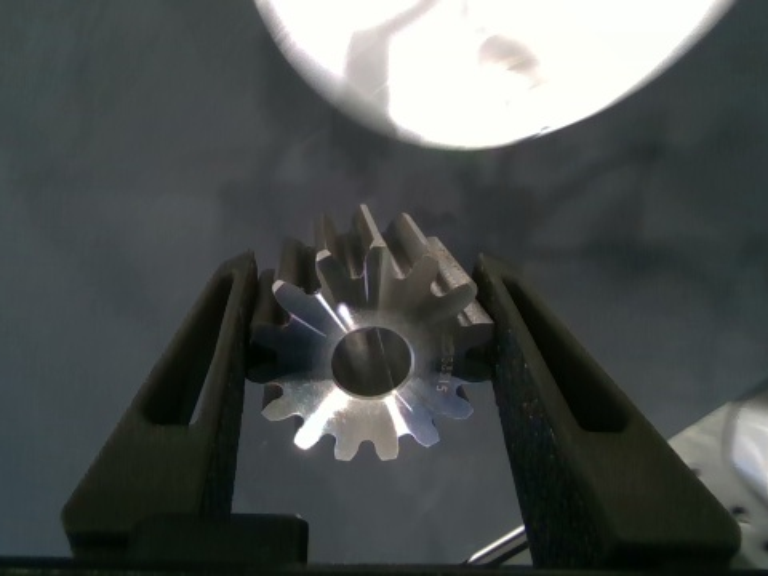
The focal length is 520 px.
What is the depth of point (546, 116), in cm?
16.2
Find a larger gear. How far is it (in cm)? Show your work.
Position in the image: (378, 333)
Endpoints: (341, 457), (401, 215)
Apparent size = sqrt((401 - 341)^2 + (457 - 215)^2) = 249 px
Actual size ≈ 5.4 cm
Depth = focal length * actual size / apparent size = 520 * 5.4 / 249 = 11.3 cm
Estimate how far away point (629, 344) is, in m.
0.21
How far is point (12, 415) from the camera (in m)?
0.23
